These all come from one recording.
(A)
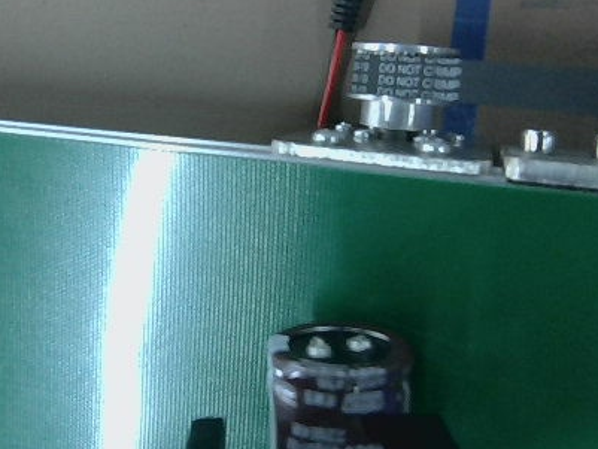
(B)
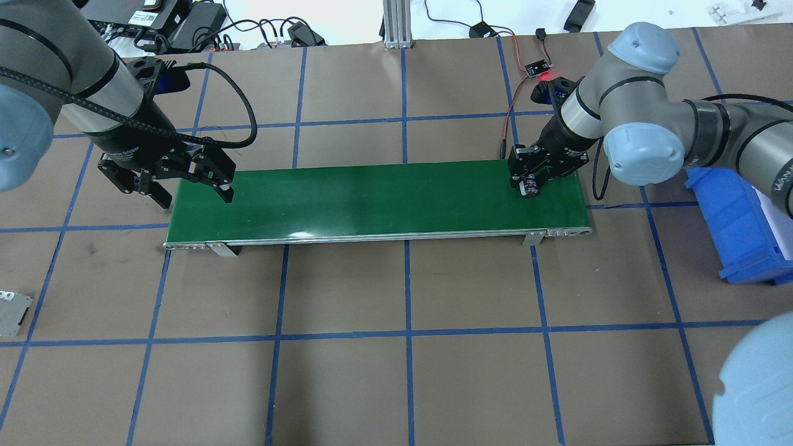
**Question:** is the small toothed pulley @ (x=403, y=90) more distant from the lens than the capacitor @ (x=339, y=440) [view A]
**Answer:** Yes.

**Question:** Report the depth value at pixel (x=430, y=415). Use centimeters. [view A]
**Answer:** 14.6 cm.

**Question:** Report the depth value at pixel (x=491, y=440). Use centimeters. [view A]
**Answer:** 15.9 cm.

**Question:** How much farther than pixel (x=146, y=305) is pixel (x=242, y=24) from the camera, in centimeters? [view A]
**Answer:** 4.8 cm.

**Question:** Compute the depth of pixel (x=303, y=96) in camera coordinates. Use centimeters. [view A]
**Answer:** 22.0 cm.

